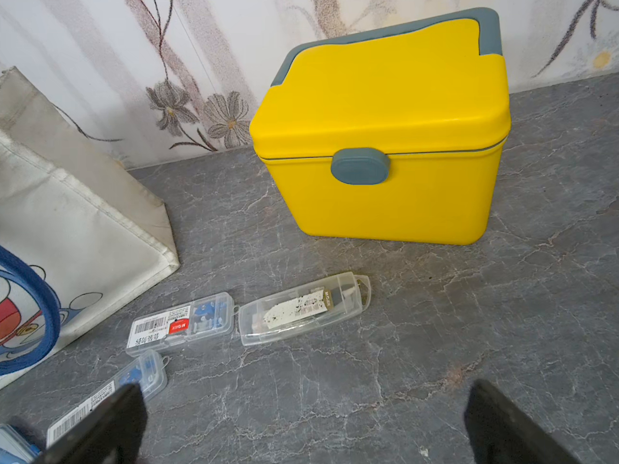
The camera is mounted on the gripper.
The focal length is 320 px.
The yellow lidded box — depth, in metres?
0.245
What would you say the width of the yellow lidded box is, in metres?
0.196
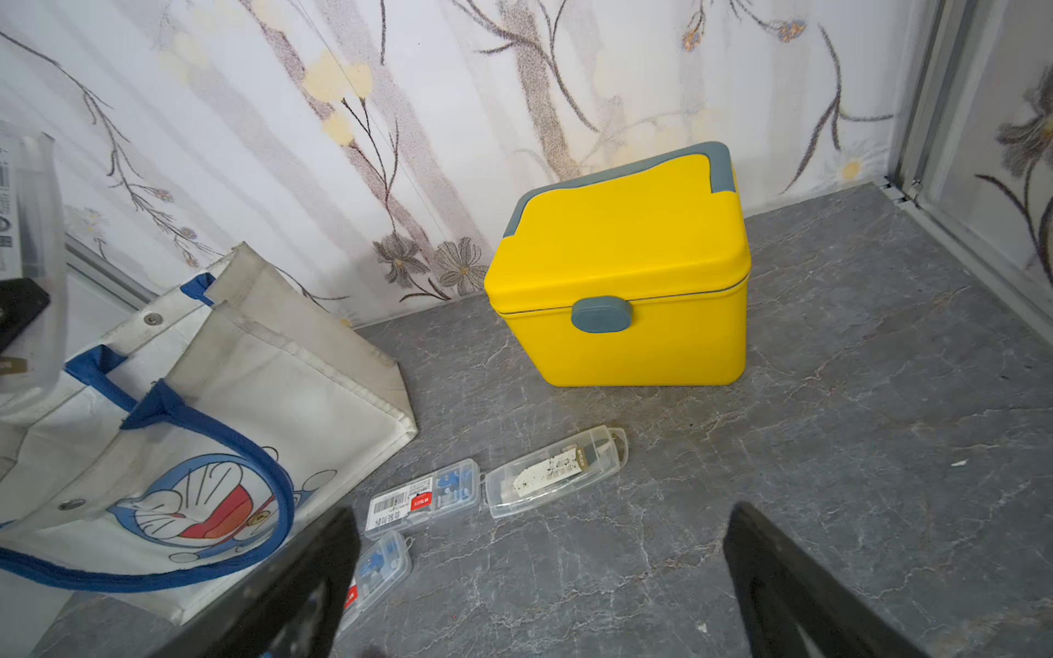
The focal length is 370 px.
The shut yellow lidded box — depth, in metres?
0.271
What would you say the width of the shut yellow lidded box is, in metres?
0.201
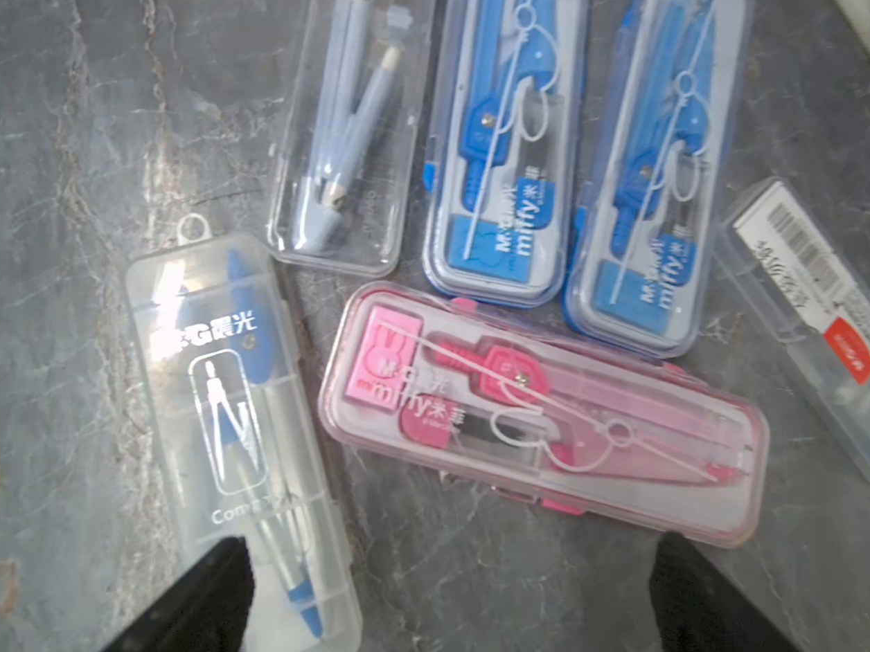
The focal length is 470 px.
The pink case — depth, in metres?
0.159
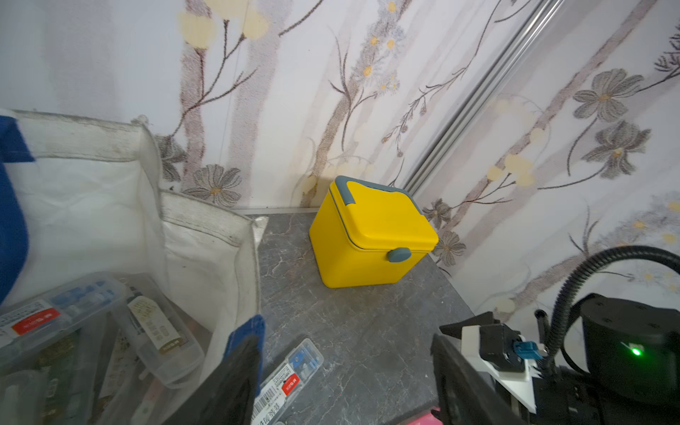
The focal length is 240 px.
The yellow lidded box — depth, in metres?
0.369
